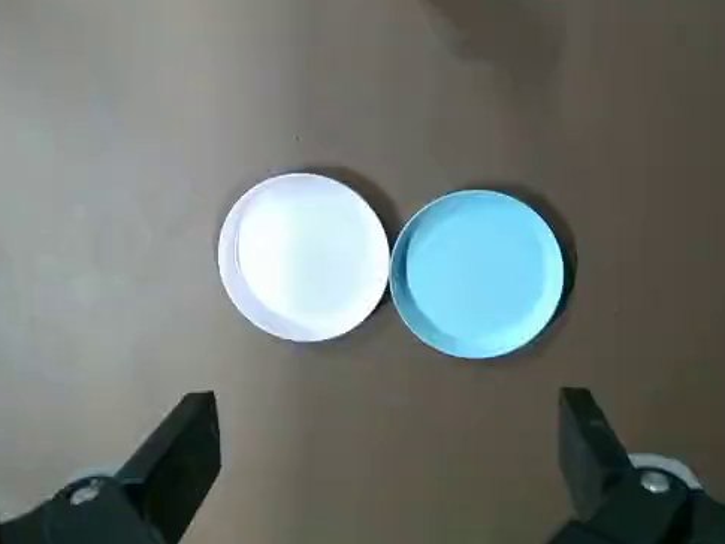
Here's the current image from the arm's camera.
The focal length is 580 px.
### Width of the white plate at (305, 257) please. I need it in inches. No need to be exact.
About 7 inches across.

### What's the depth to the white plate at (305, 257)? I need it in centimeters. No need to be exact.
Somewhere near 63 centimeters.

